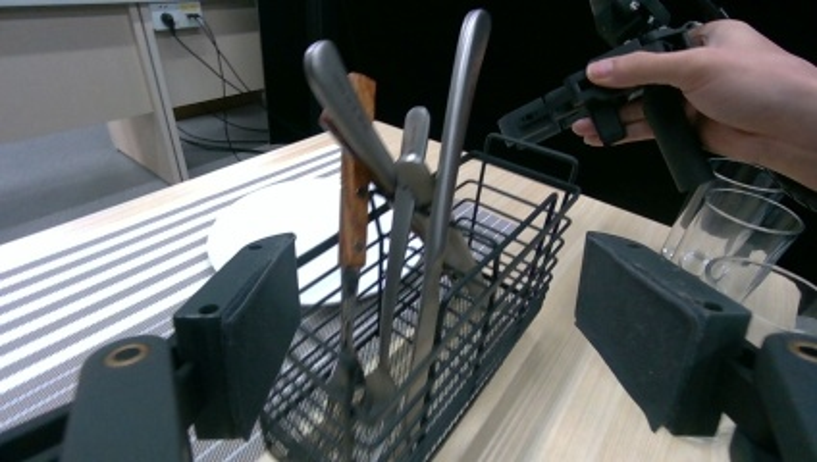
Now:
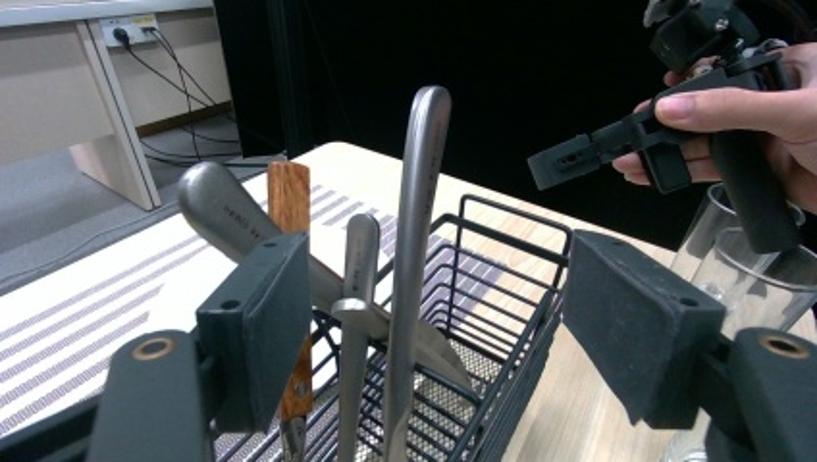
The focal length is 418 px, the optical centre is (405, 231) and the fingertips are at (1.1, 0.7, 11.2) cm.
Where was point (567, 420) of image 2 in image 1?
[565, 345]
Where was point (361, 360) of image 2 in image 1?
[407, 223]
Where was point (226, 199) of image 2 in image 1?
[336, 70]
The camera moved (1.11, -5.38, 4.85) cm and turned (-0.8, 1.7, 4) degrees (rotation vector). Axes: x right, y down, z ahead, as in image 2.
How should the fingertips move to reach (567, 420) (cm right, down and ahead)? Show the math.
Match in image 1: (565, 345)
Lens distortion: small
Corrected for the turn = (565, 345) rotated by (0.8, -1.7, -4) degrees = (558, 327)
Parallax in y = 327 - 420 = -93 px
Pixels from centre = 327 - 231 = 96 px
Depth = (focal length × move down - pixels from centre × move ahead) / parallax = (418 × (-5.38) - 96 × 4.85) / (-93) = (-2248.84 - 465.6) / (-93) = -2714.44 / (-93) = 29.2 cm
Right of the camera ≈ 11.4 cm
Down from the camera ≈ 13.4 cm
Offset = (right, down, depth) - fingertips = (11.4, 13.4, 29.2) - (1.1, 0.7, 11.2) = (10.3, 12.7, 18.0) cm
Between the fingers? no
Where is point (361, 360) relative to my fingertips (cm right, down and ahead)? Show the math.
Match in image 1: (407, 223)
Lens distortion: small
Corrected for the turn = (407, 223) rotated by (0.8, -1.7, -4) degrees = (394, 217)
Parallax in y = 217 - 360 = -143 px
Pixels from centre = 217 - 231 = -14 px
Depth = (focal length × move down - pixels from centre × move ahead) / parallax = (418 × (-5.38) - (-14) × 4.85) / (-143) = (-2248.84 - (-67.9)) / (-143) = -2180.94 / (-143) = 15.3 cm
Right of the camera = (x - centre x) × depth / focal length = (361 - 405) × 15.3 / 418 = -1.6 cm
Down from the camera = (y - centre y) × depth / focal length = (360 - 231) × 15.3 / 418 = 4.7 cm
Offset = (right, down, depth) - fingertips = (-1.6, 4.7, 15.3) - (1.1, 0.7, 11.2) = (-2.7, 4.0, 4.1) cm
Between the fingers? no
